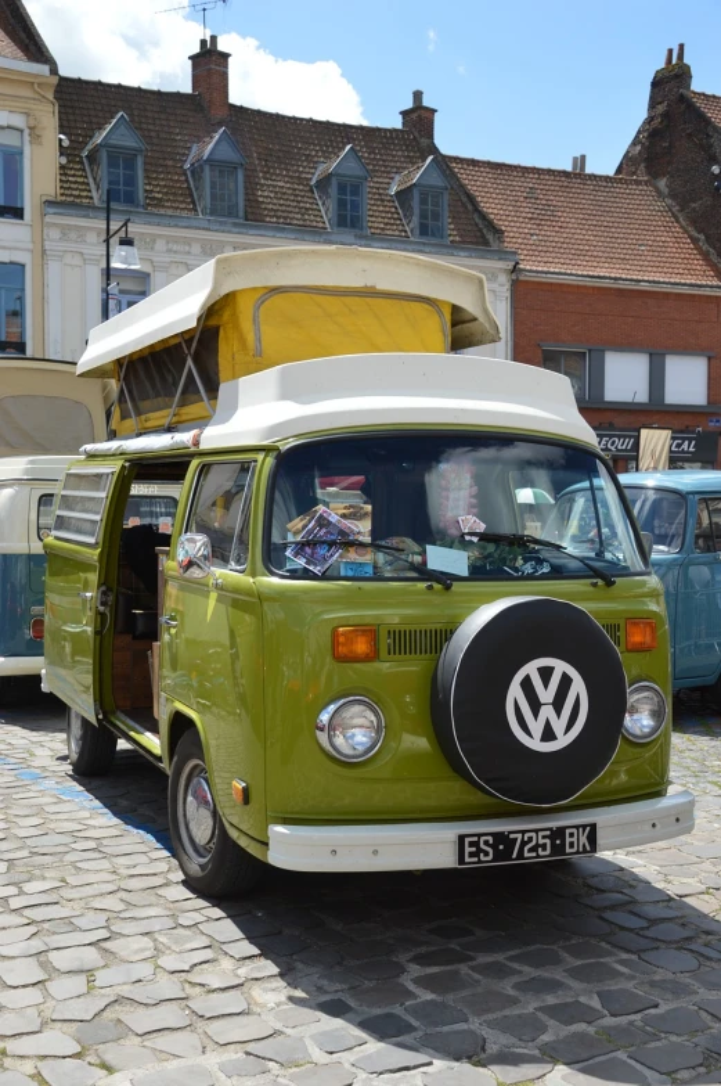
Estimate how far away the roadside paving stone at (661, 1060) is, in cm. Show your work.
Edges: (638, 1062), (700, 1050)
Physical size ≈ 20.8 cm
Size in the image = sqrt((700 - 638)^2 + (1062 - 1050)^2) = 63 px
Focal length ≈ 1250 px
Depth = focal length * physical size / size in the image = 1250 * 20.8 / 63 = 412.7 cm
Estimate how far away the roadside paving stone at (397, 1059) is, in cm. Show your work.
Edges: (353, 1065), (428, 1056)
Physical size ≈ 24.5 cm
Size in the image = sqrt((428 - 353)^2 + (1065 - 1056)^2) = 76 px
Depth = focal length * physical size / size in the image = 1250 * 24.5 / 76 = 403.0 cm
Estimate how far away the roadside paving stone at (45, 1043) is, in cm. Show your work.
Edges: (0, 1044), (78, 1044)
Physical size ≈ 26.3 cm
Size in the image = 78 - 0 = 78 px
Depth = focal length * physical size / size in the image = 1250 * 26.3 / 78 = 421.5 cm
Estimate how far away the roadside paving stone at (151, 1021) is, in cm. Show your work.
Edges: (125, 1024), (186, 1013)
Physical size ≈ 21.6 cm
Size in the image = sqrt((186 - 125)^2 + (1024 - 1013)^2) = 62 px
Depth = focal length * physical size / size in the image = 1250 * 21.6 / 62 = 435.5 cm
